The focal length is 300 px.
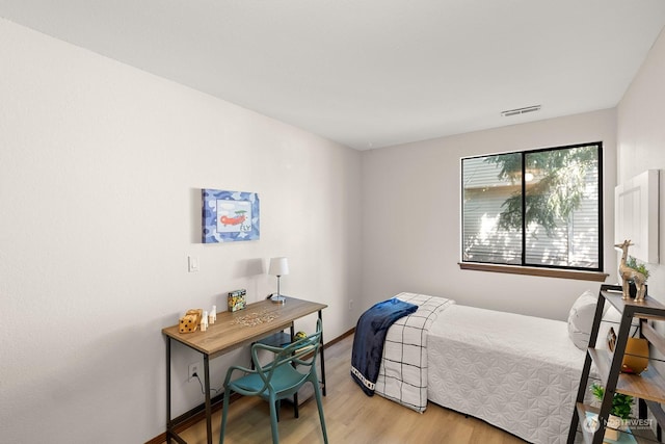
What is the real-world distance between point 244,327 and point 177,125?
1.53 metres

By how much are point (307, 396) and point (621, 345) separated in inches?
85.4

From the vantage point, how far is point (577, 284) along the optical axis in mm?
2775

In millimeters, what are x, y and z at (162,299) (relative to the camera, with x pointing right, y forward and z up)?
(-1187, 2062, -544)

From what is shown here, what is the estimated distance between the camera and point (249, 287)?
2656 mm

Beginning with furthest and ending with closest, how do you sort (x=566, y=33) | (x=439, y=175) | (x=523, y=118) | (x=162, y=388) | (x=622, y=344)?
1. (x=439, y=175)
2. (x=523, y=118)
3. (x=162, y=388)
4. (x=566, y=33)
5. (x=622, y=344)

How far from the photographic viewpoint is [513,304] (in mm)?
3082

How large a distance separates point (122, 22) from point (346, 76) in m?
1.27

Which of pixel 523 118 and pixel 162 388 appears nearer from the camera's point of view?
pixel 162 388

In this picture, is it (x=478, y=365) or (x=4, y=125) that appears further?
(x=478, y=365)

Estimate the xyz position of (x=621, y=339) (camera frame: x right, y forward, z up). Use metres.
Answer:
(1.29, 1.32, -0.52)

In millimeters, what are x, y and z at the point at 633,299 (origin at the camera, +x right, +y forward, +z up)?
(1476, 1448, -382)

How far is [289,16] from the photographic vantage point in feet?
4.69

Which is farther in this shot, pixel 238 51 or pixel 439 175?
pixel 439 175

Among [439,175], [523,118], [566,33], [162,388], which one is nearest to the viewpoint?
[566,33]

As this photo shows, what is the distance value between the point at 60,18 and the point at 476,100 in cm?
271

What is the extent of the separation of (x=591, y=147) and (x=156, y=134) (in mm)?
3782

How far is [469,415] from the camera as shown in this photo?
7.49ft

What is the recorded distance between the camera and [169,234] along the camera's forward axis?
2.11 m

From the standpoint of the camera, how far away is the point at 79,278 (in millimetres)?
1701

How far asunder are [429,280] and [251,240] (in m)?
2.21

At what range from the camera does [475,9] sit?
1381 millimetres

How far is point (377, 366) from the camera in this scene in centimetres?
259
